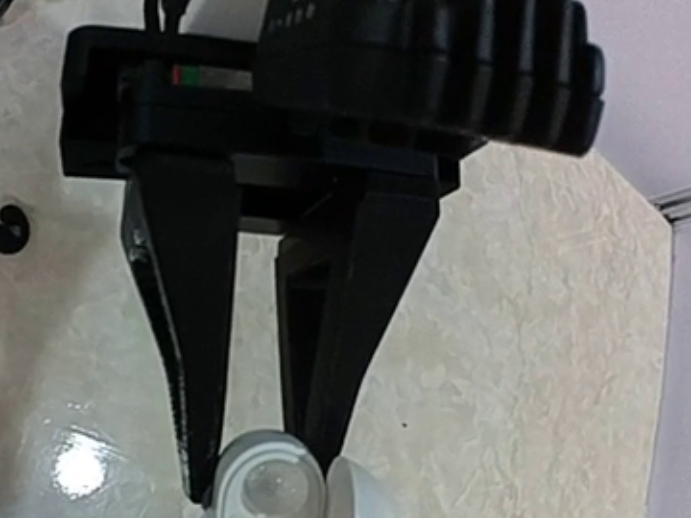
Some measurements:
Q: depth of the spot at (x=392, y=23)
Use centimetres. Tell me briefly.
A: From the viewpoint of this photo, the spot at (x=392, y=23) is 6.9cm away.
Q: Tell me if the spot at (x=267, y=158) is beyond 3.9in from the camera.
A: yes
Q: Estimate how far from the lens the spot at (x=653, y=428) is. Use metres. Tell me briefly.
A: From the lens, the spot at (x=653, y=428) is about 0.638m away.
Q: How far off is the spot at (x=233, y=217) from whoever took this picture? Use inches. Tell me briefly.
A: In this image, the depth of the spot at (x=233, y=217) is roughly 5.2in.
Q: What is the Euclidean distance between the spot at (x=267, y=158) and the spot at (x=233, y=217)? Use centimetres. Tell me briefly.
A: The 3D distance between the spot at (x=267, y=158) and the spot at (x=233, y=217) comes to 1.5cm.
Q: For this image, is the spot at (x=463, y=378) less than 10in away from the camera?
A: no
